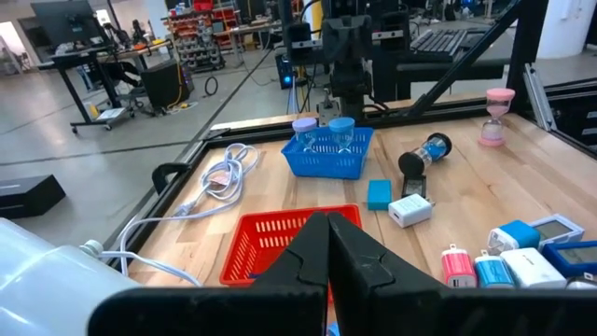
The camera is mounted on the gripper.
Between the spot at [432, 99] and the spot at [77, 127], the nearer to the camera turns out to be the spot at [432, 99].
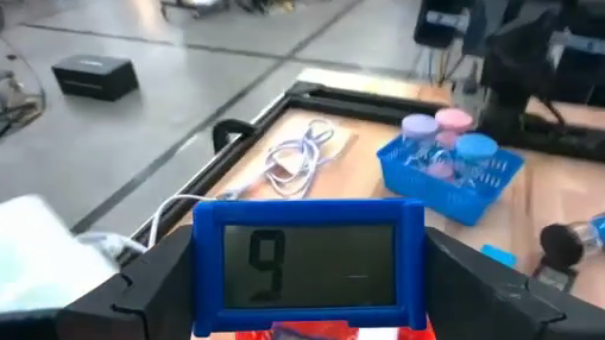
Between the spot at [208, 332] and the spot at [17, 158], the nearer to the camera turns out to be the spot at [208, 332].
